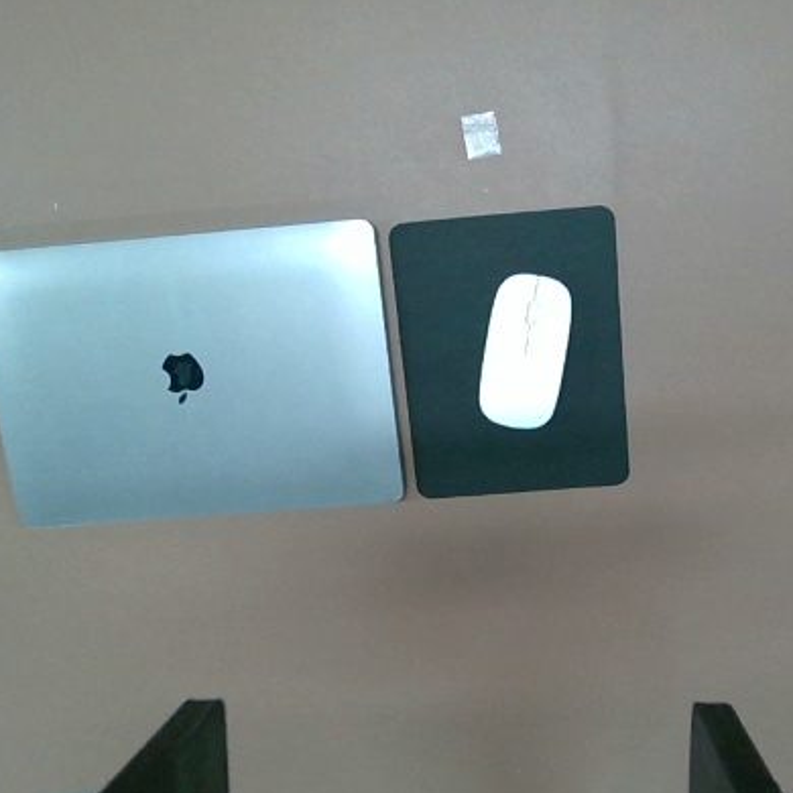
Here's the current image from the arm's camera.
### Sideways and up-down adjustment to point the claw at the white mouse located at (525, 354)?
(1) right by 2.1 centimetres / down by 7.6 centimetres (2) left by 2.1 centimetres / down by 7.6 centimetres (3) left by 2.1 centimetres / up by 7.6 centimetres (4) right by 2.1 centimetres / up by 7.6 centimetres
(4) right by 2.1 centimetres / up by 7.6 centimetres

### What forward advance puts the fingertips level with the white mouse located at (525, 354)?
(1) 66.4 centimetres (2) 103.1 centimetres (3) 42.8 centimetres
(3) 42.8 centimetres

